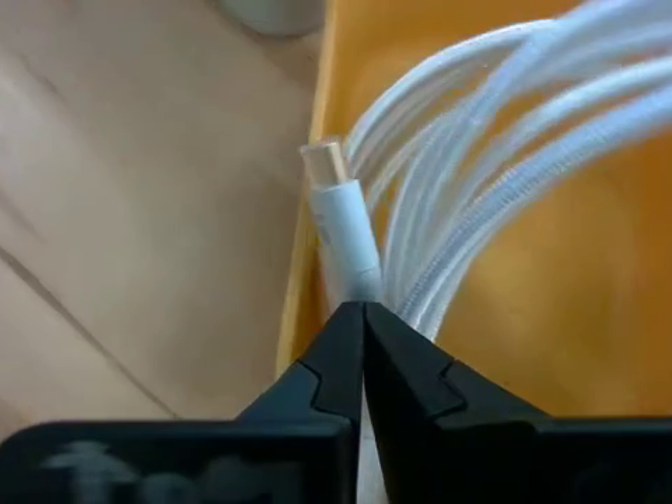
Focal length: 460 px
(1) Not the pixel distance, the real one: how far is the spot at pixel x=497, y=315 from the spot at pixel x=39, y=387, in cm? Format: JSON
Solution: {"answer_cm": 16.6}
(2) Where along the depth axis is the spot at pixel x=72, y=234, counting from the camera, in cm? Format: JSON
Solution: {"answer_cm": 16.3}
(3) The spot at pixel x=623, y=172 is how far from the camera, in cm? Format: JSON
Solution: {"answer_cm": 17.3}
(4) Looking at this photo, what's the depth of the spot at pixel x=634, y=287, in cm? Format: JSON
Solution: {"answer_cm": 17.8}
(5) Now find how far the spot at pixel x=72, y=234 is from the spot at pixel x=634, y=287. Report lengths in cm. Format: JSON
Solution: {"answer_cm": 21.2}
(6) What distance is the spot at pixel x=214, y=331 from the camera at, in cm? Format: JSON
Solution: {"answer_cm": 16.5}
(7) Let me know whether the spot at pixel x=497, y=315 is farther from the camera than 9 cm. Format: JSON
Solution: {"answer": true}
